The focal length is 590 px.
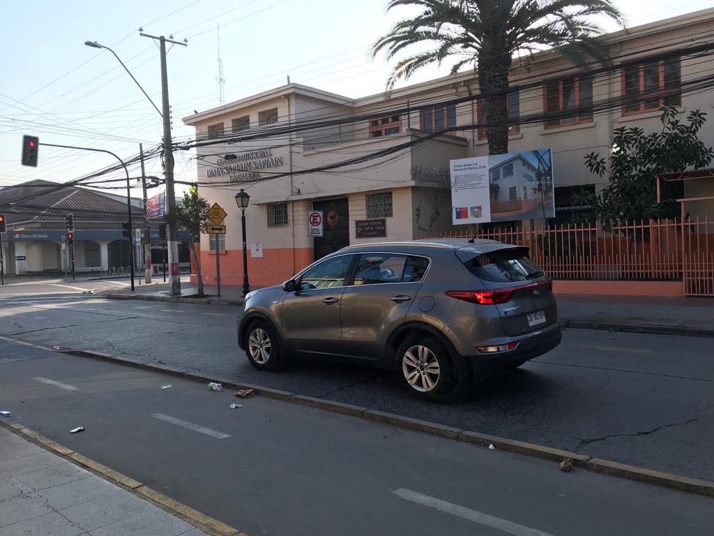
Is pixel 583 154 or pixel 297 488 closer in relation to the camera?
pixel 297 488

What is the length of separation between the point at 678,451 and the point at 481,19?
1616 centimetres

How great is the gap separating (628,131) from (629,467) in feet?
53.5

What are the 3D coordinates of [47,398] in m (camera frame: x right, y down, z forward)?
(-3.90, 1.65, 7.48)

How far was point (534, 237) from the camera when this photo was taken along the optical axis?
17.6 metres

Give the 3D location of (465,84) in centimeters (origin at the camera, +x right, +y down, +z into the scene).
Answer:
(411, -693, 2253)

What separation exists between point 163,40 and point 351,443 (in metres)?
22.1

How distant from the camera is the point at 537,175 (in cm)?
1850

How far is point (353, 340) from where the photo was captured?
7.07 meters

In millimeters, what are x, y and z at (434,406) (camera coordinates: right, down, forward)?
(829, 1489, 6398)

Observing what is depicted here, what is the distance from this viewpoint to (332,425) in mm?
5973

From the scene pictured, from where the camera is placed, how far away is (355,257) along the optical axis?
24.0ft

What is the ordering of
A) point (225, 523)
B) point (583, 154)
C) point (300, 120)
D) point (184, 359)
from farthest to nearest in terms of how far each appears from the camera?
1. point (300, 120)
2. point (583, 154)
3. point (184, 359)
4. point (225, 523)

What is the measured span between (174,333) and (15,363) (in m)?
3.28

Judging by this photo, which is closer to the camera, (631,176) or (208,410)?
(208,410)

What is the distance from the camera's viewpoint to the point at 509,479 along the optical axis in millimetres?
4469

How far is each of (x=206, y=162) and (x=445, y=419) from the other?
25.0 metres

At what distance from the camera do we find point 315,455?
201 inches

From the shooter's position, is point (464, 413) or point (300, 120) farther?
point (300, 120)

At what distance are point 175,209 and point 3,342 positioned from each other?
11023mm

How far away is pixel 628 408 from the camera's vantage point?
20.2ft

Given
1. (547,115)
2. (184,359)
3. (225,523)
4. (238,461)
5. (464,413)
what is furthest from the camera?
(547,115)

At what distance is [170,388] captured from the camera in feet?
25.4
